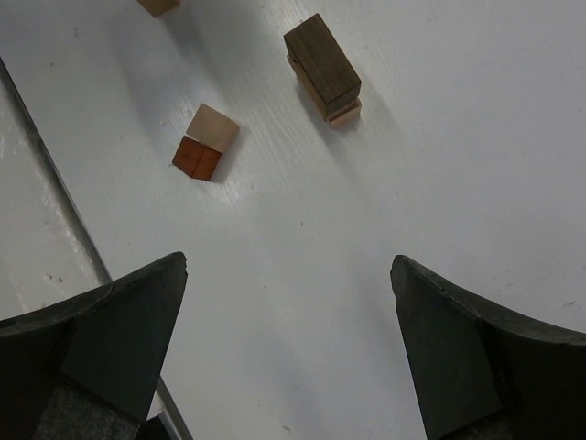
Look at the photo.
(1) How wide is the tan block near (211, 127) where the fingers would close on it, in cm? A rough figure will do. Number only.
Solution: 4
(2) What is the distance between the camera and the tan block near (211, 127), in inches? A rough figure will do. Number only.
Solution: 12
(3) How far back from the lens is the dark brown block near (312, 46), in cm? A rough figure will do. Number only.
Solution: 25
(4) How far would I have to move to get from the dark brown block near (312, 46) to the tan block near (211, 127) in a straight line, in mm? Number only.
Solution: 111
